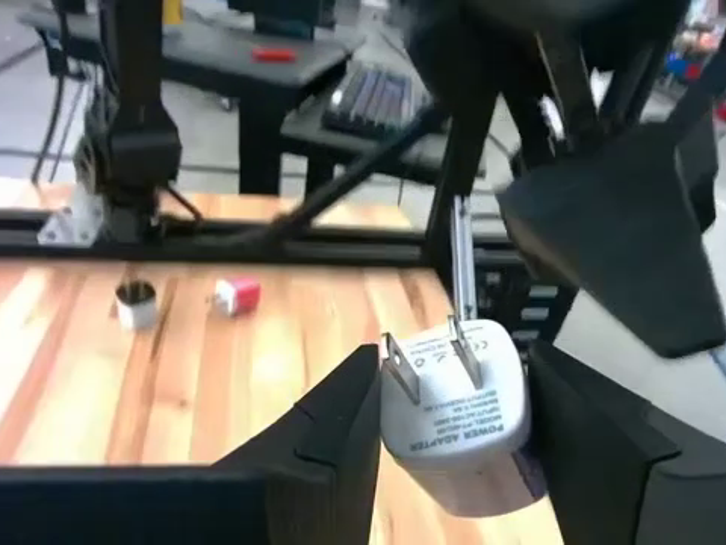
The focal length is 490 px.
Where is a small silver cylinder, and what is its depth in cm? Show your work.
Pixel: (135, 305)
Endpoints: (134, 280), (139, 331)
Span in pixels = sqrt((139 - 134)^2 + (331 - 280)^2) = 51 px
Physical span: about 4.8 cm
Depth = focal length * physical span / span in pixels = 490 * 4.8 / 51 = 46.1 cm
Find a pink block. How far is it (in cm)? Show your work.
Pixel: (236, 295)
Endpoints: (215, 298), (259, 298)
Span in pixels = 259 - 215 = 44 px
Physical span: about 4.2 cm
Depth = focal length * physical span / span in pixels = 490 * 4.2 / 44 = 46.8 cm
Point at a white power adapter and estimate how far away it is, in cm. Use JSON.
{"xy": [454, 407], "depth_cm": 9.0}
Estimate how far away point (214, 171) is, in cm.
242.6
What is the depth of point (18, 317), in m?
0.439
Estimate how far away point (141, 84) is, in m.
0.449
